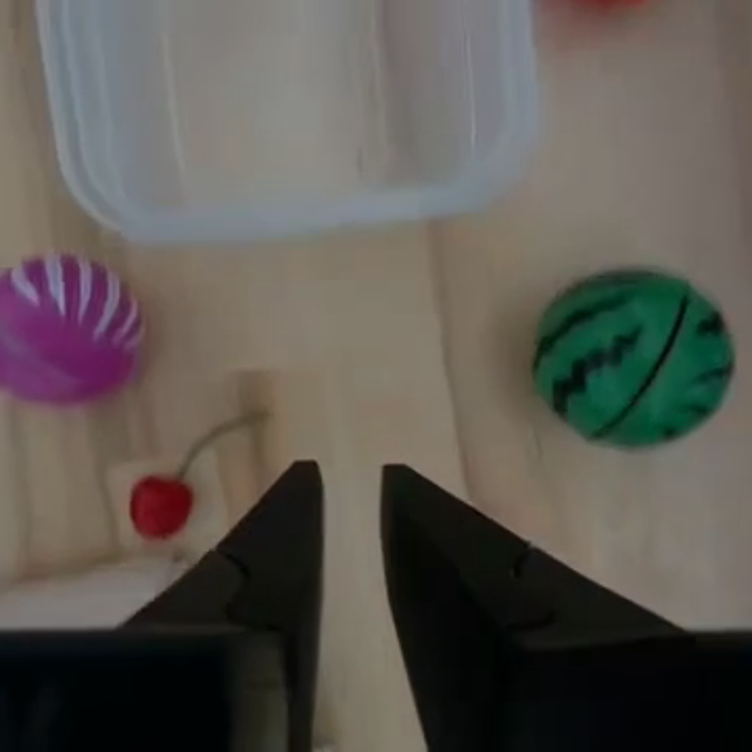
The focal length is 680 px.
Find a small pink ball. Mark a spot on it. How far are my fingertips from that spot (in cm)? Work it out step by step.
Where the fingertips would meet: pixel (355, 501), depth ≈ 11.0 cm
Small pink ball: pixel (53, 322), depth ≈ 21.5 cm
Ahead = object depth − fingertip depth = 21.5 − 11.0 = 10.5 cm
Right of the fingertips ≈ -8.7 cm
Down from the fingertips ≈ -3.8 cm
Total distance = √(ahead² + right² + down²) = √(10.5² + (-8.7)² + (-3.8)²) = 14.2 cm
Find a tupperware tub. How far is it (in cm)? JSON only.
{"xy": [268, 118], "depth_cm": 26.0}
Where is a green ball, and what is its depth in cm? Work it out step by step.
Position in the image: (633, 354)
Edges: (535, 358), (734, 358)
Span in the image = 734 − 535 = 199 px
Actual span ≈ 6.3 cm
Distance from the camera = focal length × actual span ÷ span in the image = 680 × 6.3 ÷ 199 = 21.5 cm
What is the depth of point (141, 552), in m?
0.26
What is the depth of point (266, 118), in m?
0.26
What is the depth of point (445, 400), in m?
0.27
